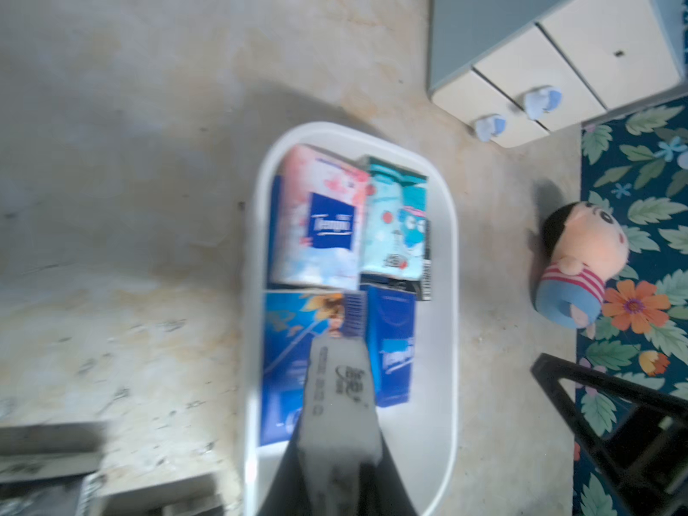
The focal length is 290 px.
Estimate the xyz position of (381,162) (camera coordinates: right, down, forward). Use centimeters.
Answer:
(2.5, -6.0, 19.6)

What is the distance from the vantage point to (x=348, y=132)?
177mm

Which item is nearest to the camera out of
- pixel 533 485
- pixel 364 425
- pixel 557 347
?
pixel 364 425

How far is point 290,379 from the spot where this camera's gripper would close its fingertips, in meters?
0.06

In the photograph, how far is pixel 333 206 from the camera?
6.67 inches

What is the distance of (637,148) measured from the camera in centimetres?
53.9

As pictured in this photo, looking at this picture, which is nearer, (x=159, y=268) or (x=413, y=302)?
(x=159, y=268)

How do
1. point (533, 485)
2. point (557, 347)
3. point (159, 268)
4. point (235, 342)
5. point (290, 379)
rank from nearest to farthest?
point (290, 379)
point (159, 268)
point (235, 342)
point (533, 485)
point (557, 347)

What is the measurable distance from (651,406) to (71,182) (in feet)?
1.05

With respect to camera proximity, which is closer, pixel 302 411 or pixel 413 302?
pixel 302 411

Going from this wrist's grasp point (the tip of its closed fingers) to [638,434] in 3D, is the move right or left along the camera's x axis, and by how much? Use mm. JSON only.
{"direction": "right", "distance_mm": 147}

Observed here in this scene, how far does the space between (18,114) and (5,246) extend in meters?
0.06

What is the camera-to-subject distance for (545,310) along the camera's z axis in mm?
428

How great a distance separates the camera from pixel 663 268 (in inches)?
19.49

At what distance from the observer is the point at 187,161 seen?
0.18 m

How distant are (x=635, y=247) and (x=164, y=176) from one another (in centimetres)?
72.9

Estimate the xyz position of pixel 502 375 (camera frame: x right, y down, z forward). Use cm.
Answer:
(20.7, 14.5, 38.0)

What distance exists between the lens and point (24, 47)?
5.71 inches

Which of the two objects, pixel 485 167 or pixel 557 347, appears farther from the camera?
pixel 557 347

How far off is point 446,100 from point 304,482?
1.140 feet

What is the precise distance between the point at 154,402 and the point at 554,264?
1.656 feet

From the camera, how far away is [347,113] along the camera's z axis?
0.845 ft

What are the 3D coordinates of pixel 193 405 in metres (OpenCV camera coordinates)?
(-0.095, 0.087, 0.180)

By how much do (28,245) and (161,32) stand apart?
13.9cm

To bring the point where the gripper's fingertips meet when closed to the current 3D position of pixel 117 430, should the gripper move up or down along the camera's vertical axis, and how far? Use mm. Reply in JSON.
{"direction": "down", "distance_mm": 39}

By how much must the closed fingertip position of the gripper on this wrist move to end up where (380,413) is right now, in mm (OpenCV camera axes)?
(30, 66, 137)

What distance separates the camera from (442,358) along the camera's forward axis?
0.740 ft
